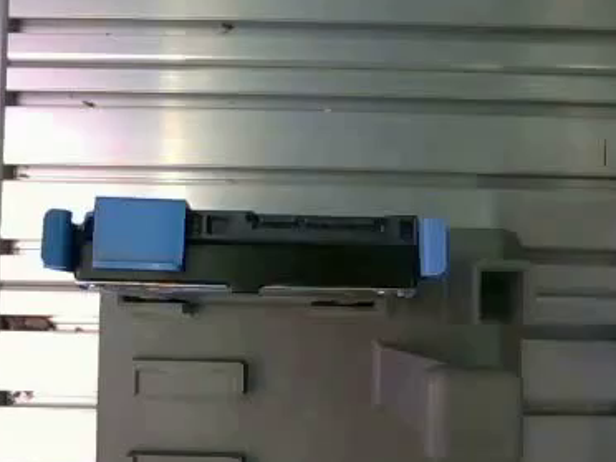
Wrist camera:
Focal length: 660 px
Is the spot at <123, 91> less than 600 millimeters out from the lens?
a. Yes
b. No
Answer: a
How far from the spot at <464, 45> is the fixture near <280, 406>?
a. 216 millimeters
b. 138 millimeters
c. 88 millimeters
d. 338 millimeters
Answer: a
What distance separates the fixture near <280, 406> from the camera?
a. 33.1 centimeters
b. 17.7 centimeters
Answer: a
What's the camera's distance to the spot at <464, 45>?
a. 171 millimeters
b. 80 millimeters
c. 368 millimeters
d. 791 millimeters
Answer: c
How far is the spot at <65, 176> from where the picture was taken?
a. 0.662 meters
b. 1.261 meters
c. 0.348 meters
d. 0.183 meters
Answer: c
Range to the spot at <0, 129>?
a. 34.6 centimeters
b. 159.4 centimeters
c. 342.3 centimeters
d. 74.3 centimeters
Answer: a
